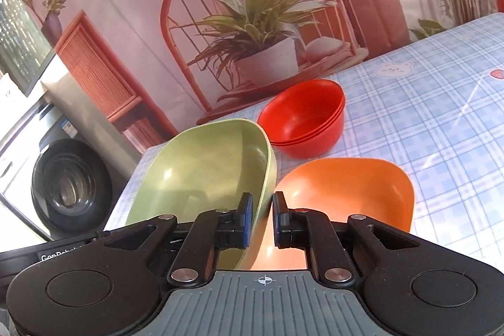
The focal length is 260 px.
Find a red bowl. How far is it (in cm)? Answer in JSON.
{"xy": [321, 143], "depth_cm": 29.4}
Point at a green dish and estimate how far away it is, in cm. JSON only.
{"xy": [203, 171], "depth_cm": 20.5}
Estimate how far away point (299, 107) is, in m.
0.367
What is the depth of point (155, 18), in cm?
51.5
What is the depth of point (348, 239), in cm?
8.4
